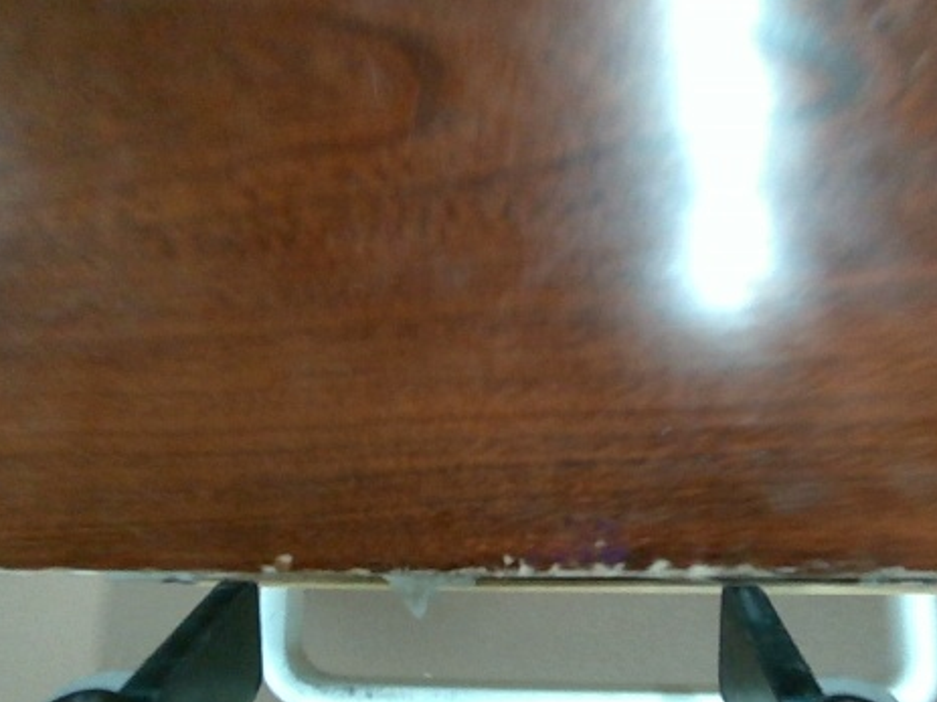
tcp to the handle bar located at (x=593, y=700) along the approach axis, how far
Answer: 1.2 inches
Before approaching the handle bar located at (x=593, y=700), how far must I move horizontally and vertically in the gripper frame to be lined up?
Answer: 1.0 inches right / 1.4 inches down
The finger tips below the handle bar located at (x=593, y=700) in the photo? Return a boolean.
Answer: False
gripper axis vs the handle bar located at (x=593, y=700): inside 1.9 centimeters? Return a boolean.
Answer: False
